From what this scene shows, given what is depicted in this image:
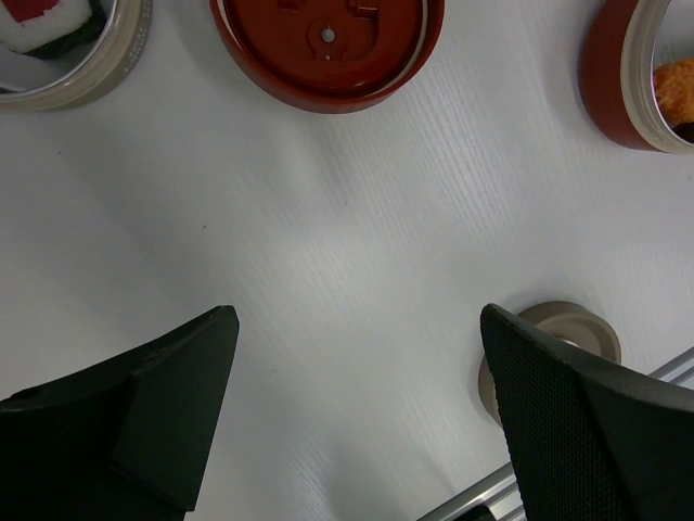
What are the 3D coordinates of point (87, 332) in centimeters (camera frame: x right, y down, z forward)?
(-15.9, 4.3, 25.1)

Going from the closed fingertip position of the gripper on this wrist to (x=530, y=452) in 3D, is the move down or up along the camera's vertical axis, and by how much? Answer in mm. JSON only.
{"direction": "down", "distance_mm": 29}

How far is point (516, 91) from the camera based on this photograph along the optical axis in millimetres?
269

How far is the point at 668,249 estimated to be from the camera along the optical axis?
33.6 centimetres

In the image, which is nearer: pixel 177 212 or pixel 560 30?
pixel 177 212

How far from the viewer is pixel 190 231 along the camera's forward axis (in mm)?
248

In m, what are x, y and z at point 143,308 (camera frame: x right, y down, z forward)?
(-0.126, 0.029, 0.254)

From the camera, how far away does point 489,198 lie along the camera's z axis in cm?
28.6

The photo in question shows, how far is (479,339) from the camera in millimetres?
319

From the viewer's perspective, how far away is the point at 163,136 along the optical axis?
9.06 inches

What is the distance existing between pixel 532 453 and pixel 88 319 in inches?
9.78

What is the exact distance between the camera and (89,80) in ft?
0.594

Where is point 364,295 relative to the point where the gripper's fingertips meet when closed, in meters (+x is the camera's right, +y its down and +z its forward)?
(0.007, 0.004, 0.137)

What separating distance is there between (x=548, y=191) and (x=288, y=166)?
18.0cm

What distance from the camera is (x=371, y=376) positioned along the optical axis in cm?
30.6

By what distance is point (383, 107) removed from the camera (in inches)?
9.96

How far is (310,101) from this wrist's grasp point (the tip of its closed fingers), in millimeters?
115

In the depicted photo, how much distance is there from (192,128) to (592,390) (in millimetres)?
226

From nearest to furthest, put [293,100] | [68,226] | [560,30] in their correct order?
[293,100] → [68,226] → [560,30]

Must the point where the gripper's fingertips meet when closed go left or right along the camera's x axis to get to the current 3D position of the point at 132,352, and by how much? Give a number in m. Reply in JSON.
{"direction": "left", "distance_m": 0.053}

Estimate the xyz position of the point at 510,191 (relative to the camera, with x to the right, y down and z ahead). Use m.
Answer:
(0.108, -0.047, 0.288)

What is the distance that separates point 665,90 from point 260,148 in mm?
242

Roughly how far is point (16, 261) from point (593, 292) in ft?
1.276

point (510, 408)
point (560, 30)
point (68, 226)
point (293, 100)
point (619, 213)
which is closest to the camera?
point (510, 408)

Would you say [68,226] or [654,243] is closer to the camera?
[68,226]

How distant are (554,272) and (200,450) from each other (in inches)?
11.10

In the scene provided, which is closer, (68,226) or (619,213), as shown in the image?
(68,226)
